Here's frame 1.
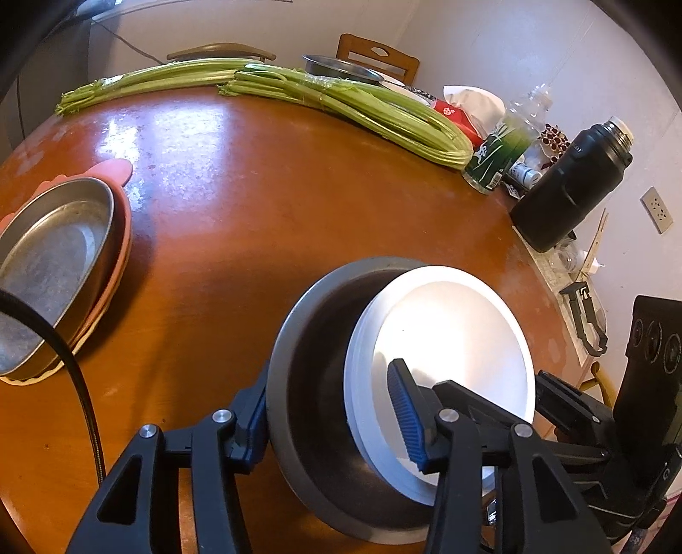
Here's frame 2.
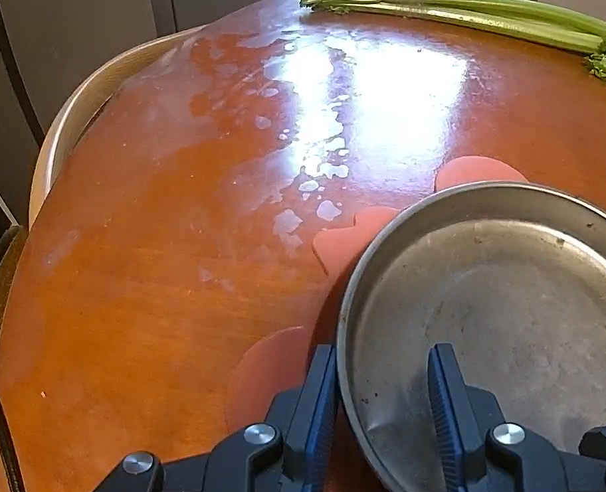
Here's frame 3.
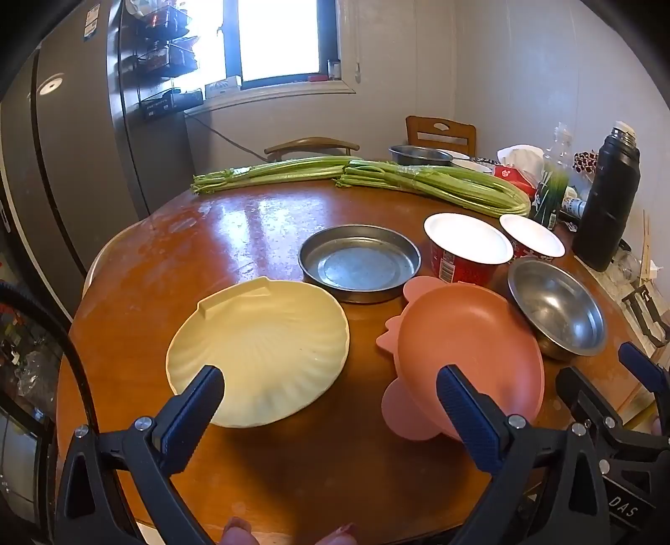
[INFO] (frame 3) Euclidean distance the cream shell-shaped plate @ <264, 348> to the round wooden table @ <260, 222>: 25.8 centimetres
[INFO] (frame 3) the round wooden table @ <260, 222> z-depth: 40.3 centimetres
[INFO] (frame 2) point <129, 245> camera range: 21.7 centimetres
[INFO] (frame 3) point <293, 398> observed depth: 17.4 centimetres
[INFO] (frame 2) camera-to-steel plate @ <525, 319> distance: 13.4 centimetres
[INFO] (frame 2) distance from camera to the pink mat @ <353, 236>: 21.0 centimetres
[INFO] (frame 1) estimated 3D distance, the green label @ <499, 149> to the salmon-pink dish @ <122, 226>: 45.4 centimetres
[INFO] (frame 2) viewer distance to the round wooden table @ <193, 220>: 22.6 centimetres
